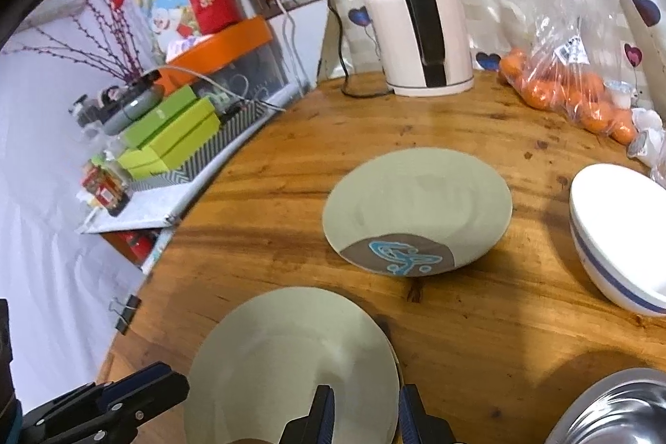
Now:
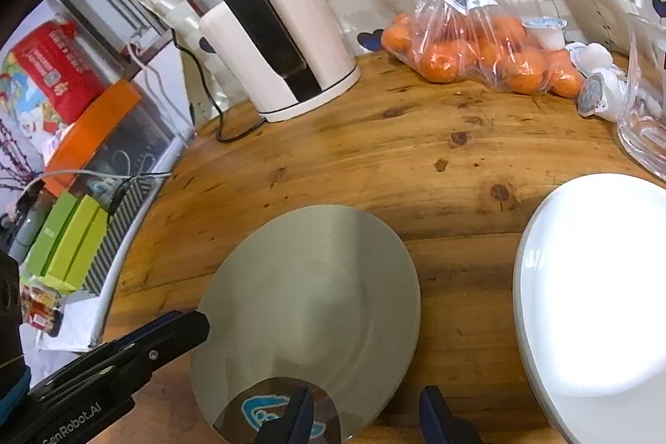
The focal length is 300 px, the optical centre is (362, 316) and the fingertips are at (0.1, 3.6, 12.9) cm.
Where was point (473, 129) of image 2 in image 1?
[552, 142]
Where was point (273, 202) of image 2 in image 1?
[403, 143]
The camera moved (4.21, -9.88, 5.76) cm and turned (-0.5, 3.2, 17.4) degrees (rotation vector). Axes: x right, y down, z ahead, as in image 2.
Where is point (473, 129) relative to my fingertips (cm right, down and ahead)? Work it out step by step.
Match in image 1: (552, 142)
Lens distortion: too large to triangulate
Estimated depth ≈ 18.8 cm
Right of the camera ≈ 8.6 cm
Down from the camera ≈ -14.5 cm
Offset = (right, down, depth) - fingertips = (8.6, -14.5, 18.8) - (0.1, 3.6, 12.9) = (8.5, -18.1, 5.9) cm
If I closed now, would that point be between the fingertips? no
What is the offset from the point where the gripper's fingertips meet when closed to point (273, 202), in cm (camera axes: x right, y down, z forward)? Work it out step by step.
Match in image 1: (403, 143)
Lens distortion: too large to triangulate
Estimated depth ≈ 22.8 cm
Right of the camera ≈ -7.4 cm
Down from the camera ≈ -9.4 cm
Offset = (right, down, depth) - fingertips = (-7.4, -9.4, 22.8) - (0.1, 3.6, 12.9) = (-7.5, -13.0, 9.9) cm
If I closed now, would that point be between the fingertips? no
